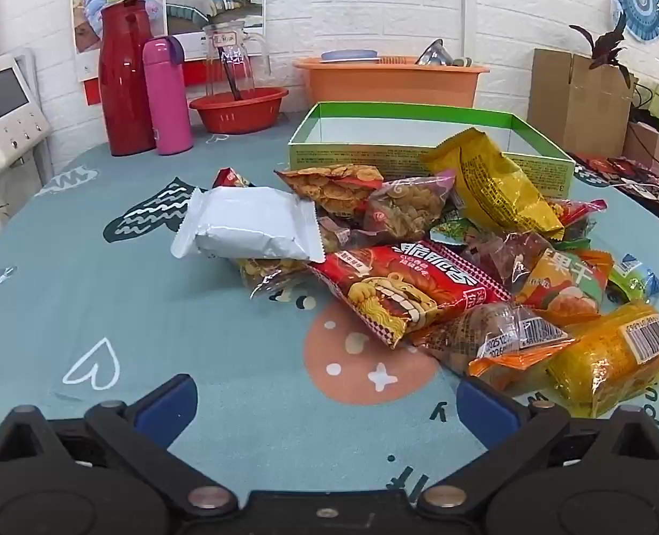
farther target (the orange basin near <388, 79>, the red noodle packet near <404, 288>): the orange basin
distance camera to the red bowl near <237, 106>: 61.5 cm
measured depth of the barcode near <651, 338>: 16.5 cm
estimated depth of the pink bottle near <167, 95>: 54.4 cm
camera depth of the surface at <466, 111>: 49.2 cm
viewer distance to the white packet near <248, 224>: 25.6 cm
lens-to-surface at <613, 141> distance: 79.4 cm
camera range to the tall yellow bag near <495, 187>: 25.8 cm
